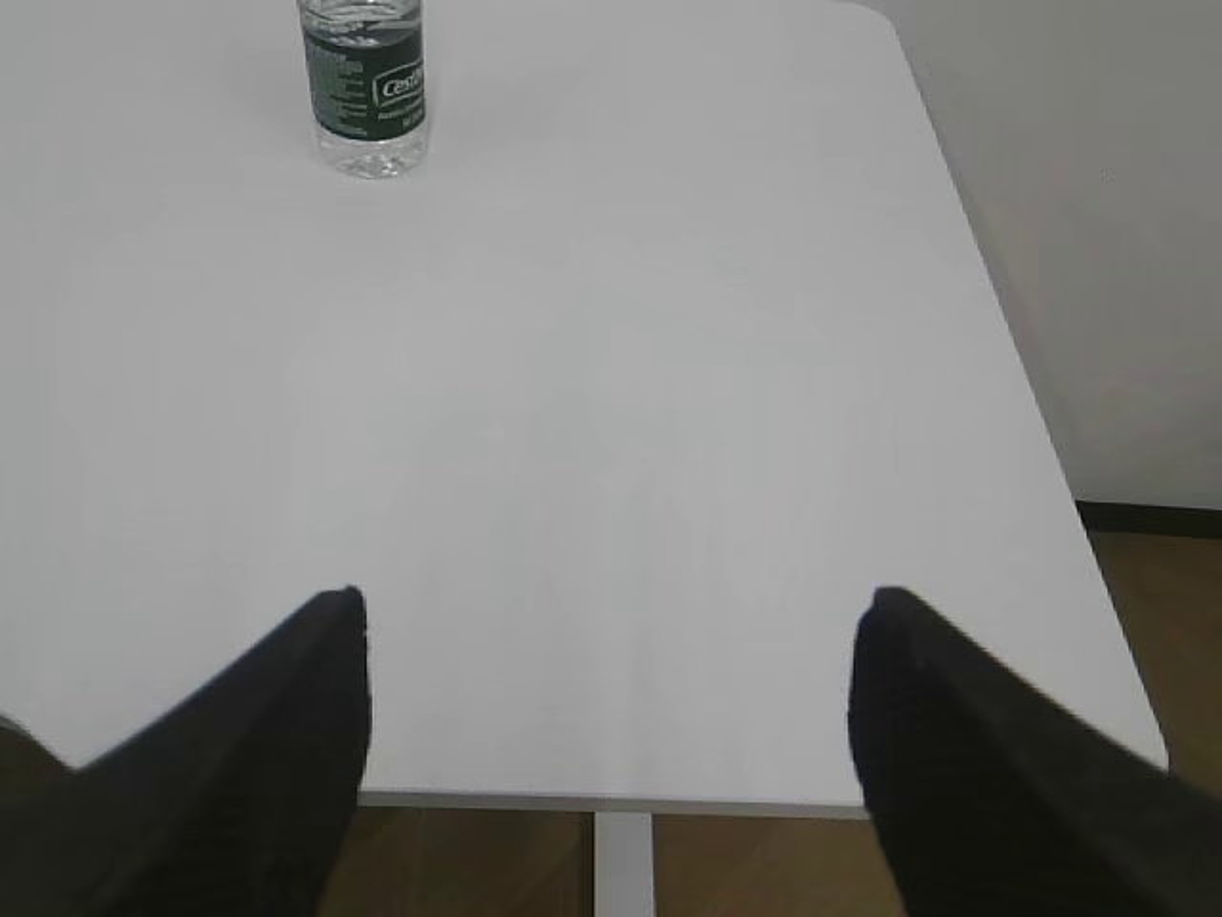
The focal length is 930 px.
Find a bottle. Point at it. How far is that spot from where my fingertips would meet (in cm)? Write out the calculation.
Where the fingertips would meet: pixel (605, 620), depth ≈ 12.1 cm
Bottle: pixel (363, 42), depth ≈ 45.6 cm
Forward = object depth − fingertip depth = 45.6 − 12.1 = 33.5 cm
Right of the fingertips ≈ -12.0 cm
Down from the fingertips ≈ -20.9 cm
Total distance = √(forward² + right² + down²) = √(33.5² + (-12.0)² + (-20.9)²) = 41.3 cm
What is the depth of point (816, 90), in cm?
63.3
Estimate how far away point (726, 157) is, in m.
0.575
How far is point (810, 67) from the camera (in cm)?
64.9
